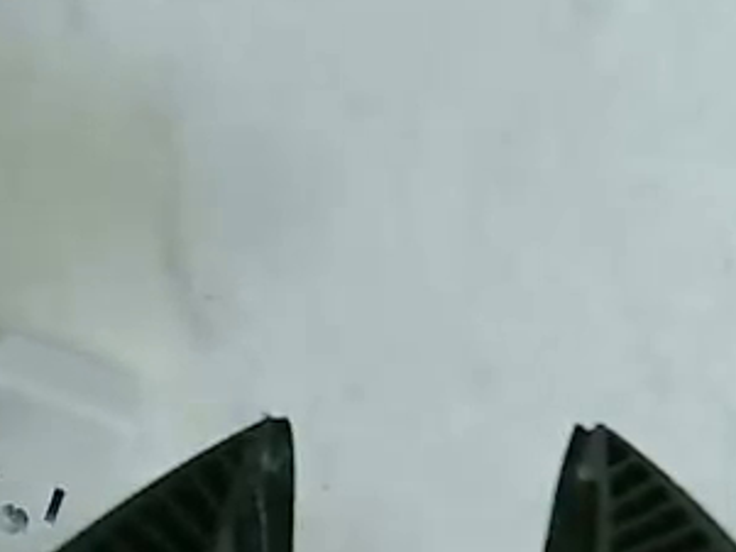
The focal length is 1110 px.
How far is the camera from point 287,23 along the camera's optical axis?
0.597 feet

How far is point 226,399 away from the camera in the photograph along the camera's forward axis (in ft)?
0.647

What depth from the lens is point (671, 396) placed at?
190 mm

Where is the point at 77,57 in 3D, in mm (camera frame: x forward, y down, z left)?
(186, -37, 49)

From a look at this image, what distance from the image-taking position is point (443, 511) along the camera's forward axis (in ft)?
0.652

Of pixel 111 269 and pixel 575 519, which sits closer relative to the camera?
pixel 575 519

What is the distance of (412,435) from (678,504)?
0.082 metres

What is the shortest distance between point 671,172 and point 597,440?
2.68 inches

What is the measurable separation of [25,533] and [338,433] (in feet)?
0.187

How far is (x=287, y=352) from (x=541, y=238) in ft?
0.158

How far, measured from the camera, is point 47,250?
194 mm

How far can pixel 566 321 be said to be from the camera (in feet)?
0.620

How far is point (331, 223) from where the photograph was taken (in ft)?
0.619

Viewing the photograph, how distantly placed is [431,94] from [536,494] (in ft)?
0.238

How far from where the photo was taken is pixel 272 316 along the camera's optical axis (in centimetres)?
19.3

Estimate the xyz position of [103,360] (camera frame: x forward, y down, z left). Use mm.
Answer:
(197, 15, 47)

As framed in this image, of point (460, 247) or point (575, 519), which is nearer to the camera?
point (575, 519)

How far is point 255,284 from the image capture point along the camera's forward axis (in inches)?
7.56

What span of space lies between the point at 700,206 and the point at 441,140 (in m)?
0.043

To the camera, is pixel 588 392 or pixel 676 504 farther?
pixel 588 392

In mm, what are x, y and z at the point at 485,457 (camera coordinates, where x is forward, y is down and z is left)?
(196, 32, -21)
